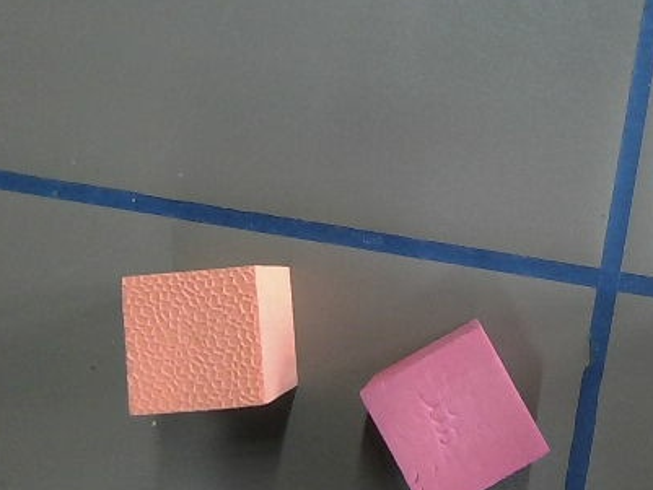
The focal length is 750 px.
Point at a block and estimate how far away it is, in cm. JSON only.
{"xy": [451, 417], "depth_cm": 31.9}
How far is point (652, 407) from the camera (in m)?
0.37
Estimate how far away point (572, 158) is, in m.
0.38
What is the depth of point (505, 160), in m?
0.38
